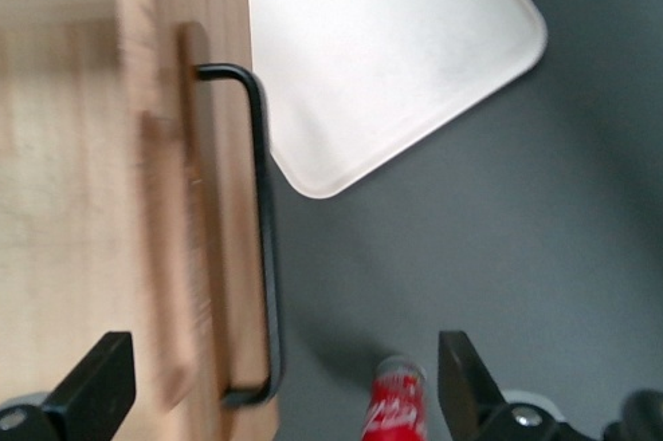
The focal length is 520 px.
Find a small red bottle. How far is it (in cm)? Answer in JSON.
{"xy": [395, 437], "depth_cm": 39.3}
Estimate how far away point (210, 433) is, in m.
0.207
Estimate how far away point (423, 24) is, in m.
0.489
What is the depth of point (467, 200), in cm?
49.2
